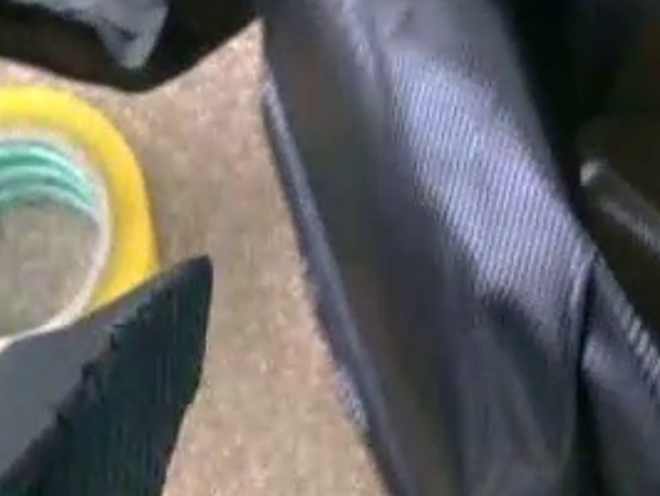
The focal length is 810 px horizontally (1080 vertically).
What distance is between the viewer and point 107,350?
0.335ft

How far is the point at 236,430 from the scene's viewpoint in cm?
39.5

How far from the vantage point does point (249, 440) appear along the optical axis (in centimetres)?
39.3

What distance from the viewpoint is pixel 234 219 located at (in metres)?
0.42

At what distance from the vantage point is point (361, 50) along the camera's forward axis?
5.80 inches

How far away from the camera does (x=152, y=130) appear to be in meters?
0.44

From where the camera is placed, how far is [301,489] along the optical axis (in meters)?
0.39
